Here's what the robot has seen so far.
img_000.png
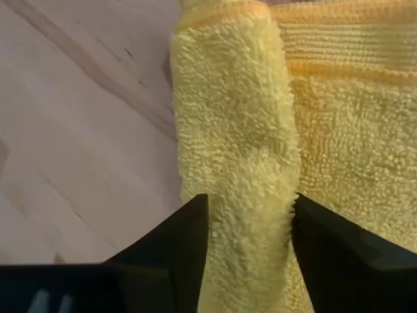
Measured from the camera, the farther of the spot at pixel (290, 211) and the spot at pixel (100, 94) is the spot at pixel (100, 94).
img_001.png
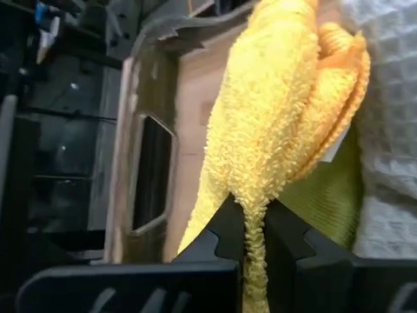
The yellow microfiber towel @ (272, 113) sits eighty-nine millimetres from the camera.
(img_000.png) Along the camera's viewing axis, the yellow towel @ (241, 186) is one hundred millimetres out.
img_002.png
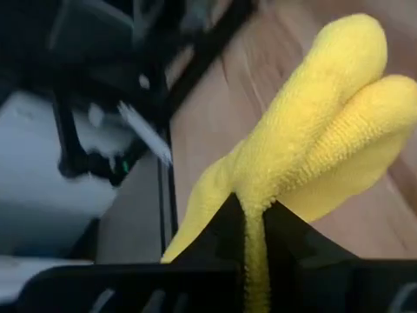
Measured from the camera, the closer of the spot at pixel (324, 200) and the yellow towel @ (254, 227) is the yellow towel @ (254, 227).
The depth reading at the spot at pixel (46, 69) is four hundred ninety-two millimetres.
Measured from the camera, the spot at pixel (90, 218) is three thousand six hundred seventy-two millimetres away.
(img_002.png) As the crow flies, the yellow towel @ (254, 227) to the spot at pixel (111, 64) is four hundred ninety-four millimetres.
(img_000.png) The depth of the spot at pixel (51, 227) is one hundred ninety-seven millimetres.
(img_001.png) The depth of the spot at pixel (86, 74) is three thousand two hundred twenty-two millimetres.
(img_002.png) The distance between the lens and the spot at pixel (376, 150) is one hundred ten millimetres.
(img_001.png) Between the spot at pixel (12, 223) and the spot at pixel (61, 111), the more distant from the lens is the spot at pixel (61, 111).
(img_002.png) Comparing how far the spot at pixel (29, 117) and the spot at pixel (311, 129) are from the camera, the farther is the spot at pixel (29, 117).
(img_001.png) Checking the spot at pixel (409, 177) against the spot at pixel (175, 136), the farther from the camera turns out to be the spot at pixel (175, 136).
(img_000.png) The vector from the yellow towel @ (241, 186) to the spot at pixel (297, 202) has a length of twenty millimetres.
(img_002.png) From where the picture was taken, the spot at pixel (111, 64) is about five hundred eight millimetres away.
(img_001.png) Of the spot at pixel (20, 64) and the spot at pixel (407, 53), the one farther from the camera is the spot at pixel (20, 64).
